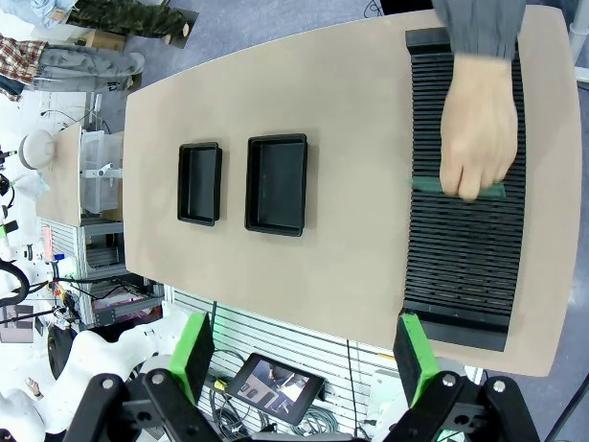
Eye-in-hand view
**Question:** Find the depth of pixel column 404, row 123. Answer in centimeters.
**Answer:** 53.2 cm

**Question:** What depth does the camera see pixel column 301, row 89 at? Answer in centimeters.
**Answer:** 64.0 cm

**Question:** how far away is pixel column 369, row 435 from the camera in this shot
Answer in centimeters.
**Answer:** 71.5 cm

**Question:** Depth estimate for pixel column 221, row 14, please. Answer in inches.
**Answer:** 76.3 in

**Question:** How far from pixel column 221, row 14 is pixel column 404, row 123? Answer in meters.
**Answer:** 1.957 m

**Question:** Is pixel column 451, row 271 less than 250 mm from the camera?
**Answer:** No

